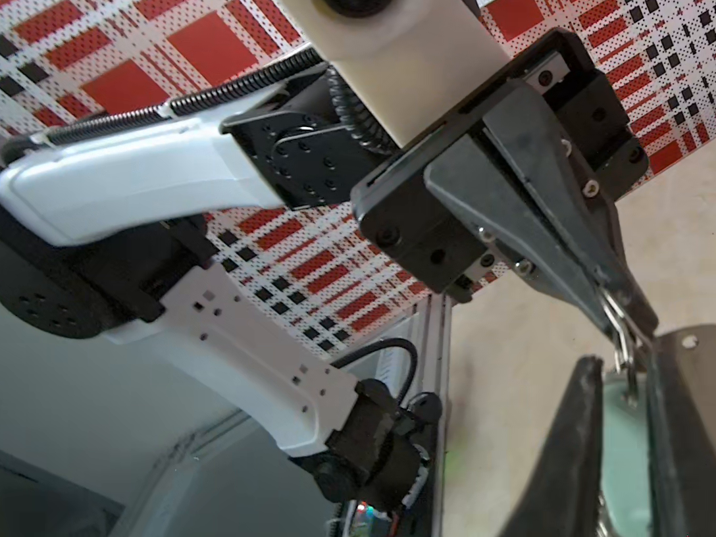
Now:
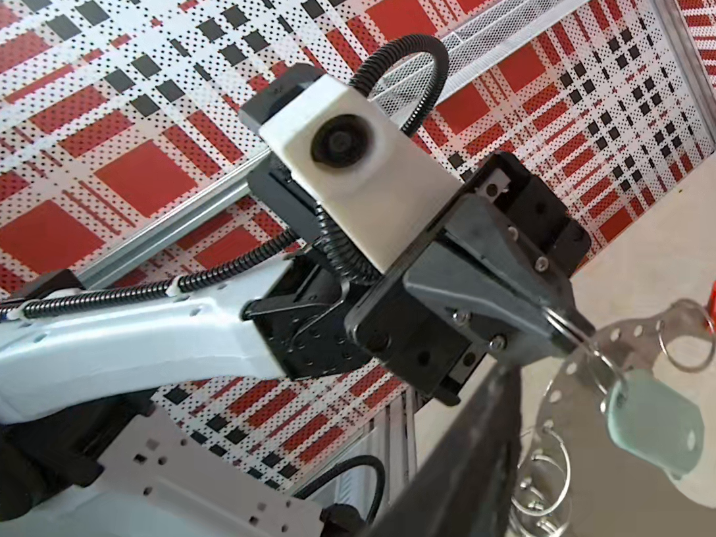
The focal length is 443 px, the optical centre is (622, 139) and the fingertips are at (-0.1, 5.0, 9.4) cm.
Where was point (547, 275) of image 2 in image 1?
[595, 204]
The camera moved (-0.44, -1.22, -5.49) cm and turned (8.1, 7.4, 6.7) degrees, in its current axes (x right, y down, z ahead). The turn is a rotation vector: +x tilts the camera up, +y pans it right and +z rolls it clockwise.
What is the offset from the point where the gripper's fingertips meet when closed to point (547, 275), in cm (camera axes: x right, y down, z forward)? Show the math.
Match in image 1: (595, 204)
Lens distortion: small
Corrected for the turn = (595, 204) rotated by (-8.1, -7.4, -6.7) degrees = (547, 278)
Disparity in y = 278 − 275 = 3 px, too small to triangulate
Depth ≈ 21.1 cm
Right of the camera ≈ -3.6 cm
Down from the camera ≈ 6.1 cm
Offset = (right, down, depth) − fingertips = (-3.6, 6.1, 21.1) − (-0.1, 5.0, 9.4) = (-3.5, 1.1, 11.7) cm
Between the fingers? no
